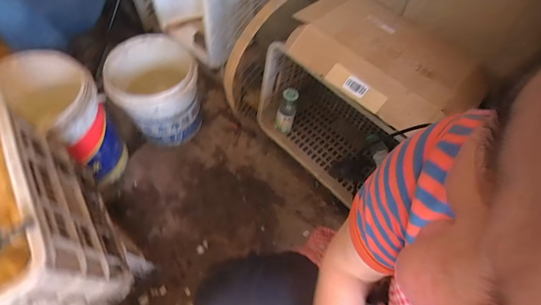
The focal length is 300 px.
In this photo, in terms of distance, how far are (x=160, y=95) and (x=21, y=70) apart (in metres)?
0.39

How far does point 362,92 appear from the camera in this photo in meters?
0.66

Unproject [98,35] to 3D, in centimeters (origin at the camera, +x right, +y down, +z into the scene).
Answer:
(-70.5, -47.8, 122.8)

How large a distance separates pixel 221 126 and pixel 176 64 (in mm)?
277

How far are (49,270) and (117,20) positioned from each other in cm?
117.6

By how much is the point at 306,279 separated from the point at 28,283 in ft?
1.23

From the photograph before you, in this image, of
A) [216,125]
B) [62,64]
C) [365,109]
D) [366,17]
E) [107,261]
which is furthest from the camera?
[216,125]

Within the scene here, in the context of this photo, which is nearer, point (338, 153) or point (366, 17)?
point (366, 17)

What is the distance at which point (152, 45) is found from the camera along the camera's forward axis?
1004 mm

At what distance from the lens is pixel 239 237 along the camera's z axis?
3.230 feet

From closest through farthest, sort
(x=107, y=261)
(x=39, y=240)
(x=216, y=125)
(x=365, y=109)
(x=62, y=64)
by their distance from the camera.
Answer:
(x=39, y=240) < (x=107, y=261) < (x=365, y=109) < (x=62, y=64) < (x=216, y=125)

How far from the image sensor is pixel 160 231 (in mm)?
980

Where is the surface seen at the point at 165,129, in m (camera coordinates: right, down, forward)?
(-0.357, -0.080, 1.018)

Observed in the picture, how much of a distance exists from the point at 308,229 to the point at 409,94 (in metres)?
0.55

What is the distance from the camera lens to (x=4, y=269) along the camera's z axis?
1.290 feet

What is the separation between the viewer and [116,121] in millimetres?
1098

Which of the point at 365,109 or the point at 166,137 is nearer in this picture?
the point at 365,109

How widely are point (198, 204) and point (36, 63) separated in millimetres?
618

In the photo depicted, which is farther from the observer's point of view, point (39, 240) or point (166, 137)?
point (166, 137)

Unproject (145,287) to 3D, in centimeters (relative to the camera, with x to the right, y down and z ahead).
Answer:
(-37.1, 40.0, 88.7)

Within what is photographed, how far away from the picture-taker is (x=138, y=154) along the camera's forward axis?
1.11 meters

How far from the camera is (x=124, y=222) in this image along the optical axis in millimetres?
980

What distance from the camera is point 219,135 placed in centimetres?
118.0
